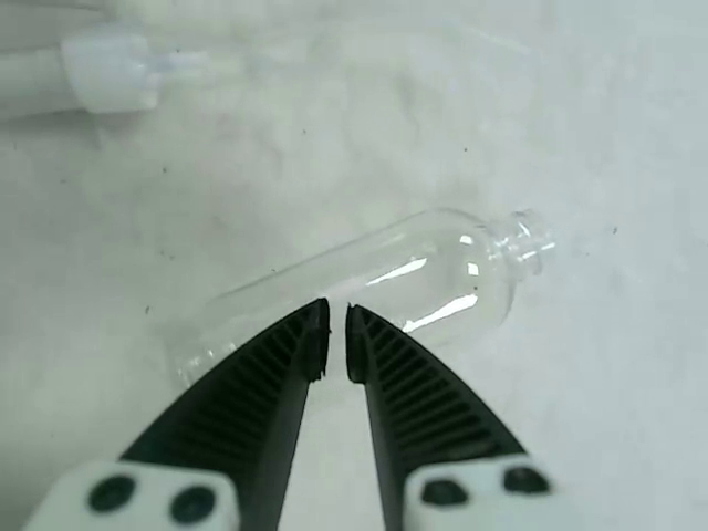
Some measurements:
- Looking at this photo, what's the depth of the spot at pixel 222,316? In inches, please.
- 6.9 in
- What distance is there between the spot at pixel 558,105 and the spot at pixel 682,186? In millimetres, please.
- 59 mm
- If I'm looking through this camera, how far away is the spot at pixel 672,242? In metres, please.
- 0.197 m
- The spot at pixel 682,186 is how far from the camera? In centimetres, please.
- 19.7 cm
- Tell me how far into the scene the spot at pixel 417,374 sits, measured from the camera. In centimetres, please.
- 10.9 cm
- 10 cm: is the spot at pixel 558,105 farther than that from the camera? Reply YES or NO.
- YES
